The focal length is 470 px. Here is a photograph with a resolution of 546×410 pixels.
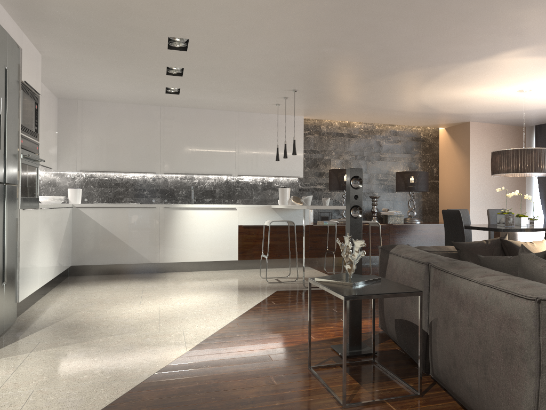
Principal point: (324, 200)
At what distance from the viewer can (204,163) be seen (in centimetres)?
737

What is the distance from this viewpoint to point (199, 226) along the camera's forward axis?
276 inches

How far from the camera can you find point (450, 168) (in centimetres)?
882

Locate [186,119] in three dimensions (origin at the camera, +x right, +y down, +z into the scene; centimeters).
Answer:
(-214, -126, 729)

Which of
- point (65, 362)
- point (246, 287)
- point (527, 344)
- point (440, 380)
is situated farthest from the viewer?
point (246, 287)

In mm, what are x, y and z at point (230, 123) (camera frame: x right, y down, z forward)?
(-1504, -1236, 7514)

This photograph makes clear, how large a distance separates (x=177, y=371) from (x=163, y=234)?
4.29 meters

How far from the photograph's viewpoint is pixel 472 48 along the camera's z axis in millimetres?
4443

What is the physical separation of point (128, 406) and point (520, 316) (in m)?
1.91

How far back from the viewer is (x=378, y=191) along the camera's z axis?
8.76 meters

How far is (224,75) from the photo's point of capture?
543cm

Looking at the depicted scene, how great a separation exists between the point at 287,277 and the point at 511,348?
15.8 feet

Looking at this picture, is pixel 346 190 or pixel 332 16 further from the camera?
pixel 332 16

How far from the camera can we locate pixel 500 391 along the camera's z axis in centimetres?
191

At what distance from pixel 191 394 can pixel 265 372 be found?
0.48 meters

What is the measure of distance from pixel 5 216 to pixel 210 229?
3487 mm

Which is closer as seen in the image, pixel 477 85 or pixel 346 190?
pixel 346 190

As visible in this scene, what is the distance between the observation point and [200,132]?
24.1 feet

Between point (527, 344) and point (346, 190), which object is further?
point (346, 190)

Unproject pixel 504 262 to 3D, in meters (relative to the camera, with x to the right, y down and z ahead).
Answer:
(0.98, 0.34, 2.57)

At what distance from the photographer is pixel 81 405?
7.70 feet

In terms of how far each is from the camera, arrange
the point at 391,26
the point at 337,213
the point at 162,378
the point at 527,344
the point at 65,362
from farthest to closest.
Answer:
the point at 337,213
the point at 391,26
the point at 65,362
the point at 162,378
the point at 527,344

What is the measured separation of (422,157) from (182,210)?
4646 millimetres
